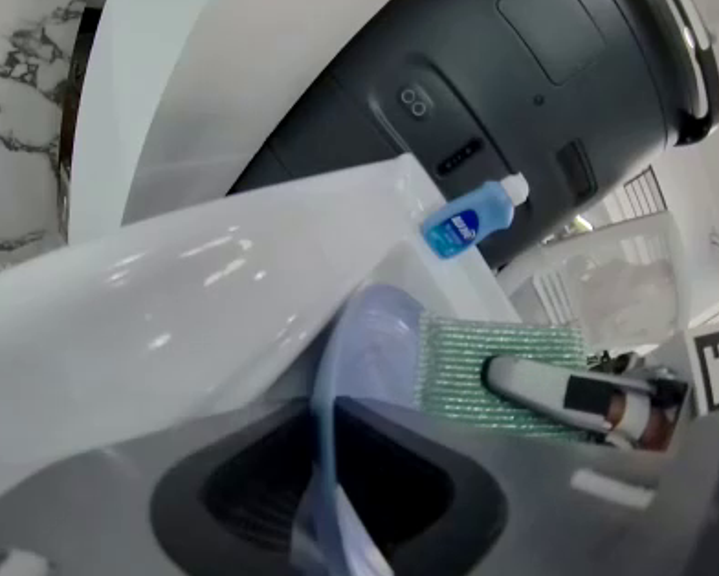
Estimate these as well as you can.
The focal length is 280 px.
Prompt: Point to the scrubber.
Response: x=457, y=369

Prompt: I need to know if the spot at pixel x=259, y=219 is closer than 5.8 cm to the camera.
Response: No.

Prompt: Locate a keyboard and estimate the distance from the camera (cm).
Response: No keyboard in view.

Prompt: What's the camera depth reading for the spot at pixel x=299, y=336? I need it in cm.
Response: Around 11.5 cm.

